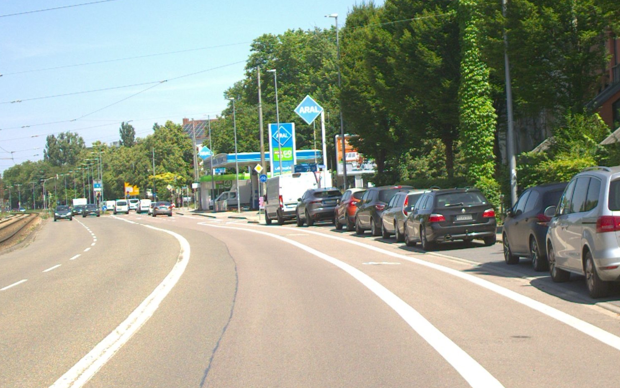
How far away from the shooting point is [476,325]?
16151 mm

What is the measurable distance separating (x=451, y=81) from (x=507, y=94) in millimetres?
2115

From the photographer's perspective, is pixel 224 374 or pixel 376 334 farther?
pixel 376 334

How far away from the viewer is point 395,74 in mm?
57196

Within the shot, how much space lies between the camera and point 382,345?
1437cm

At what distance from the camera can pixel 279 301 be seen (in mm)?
19295

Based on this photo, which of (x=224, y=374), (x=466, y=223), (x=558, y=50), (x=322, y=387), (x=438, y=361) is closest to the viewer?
(x=322, y=387)

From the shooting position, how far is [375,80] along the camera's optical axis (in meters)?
65.8

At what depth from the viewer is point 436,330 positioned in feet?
51.2

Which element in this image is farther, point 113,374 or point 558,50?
point 558,50

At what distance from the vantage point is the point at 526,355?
43.8 ft

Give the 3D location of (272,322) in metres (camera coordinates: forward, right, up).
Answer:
(16.54, -0.43, -1.47)

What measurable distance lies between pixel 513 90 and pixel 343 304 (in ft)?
103

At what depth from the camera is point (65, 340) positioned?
15620mm

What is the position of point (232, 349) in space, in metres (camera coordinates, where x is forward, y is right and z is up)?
(13.77, -0.75, -1.48)

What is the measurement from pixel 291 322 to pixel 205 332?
1324mm

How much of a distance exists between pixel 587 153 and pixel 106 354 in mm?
25540

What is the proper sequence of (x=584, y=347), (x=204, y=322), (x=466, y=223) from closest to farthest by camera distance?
1. (x=584, y=347)
2. (x=204, y=322)
3. (x=466, y=223)

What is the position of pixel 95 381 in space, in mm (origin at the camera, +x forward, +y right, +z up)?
(11726, -1762, -1522)

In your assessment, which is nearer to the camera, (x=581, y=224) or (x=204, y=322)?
(x=204, y=322)

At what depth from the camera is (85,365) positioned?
1291 centimetres

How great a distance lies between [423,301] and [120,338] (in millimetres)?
5473

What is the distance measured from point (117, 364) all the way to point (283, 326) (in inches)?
134
